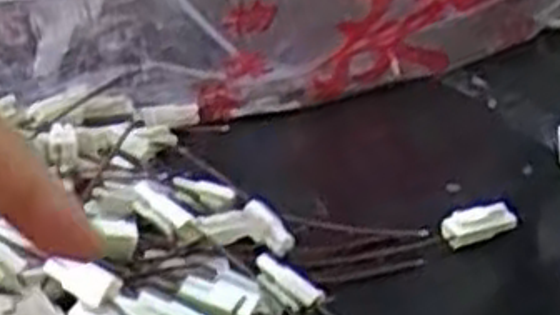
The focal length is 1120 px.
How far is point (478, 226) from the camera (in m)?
0.409
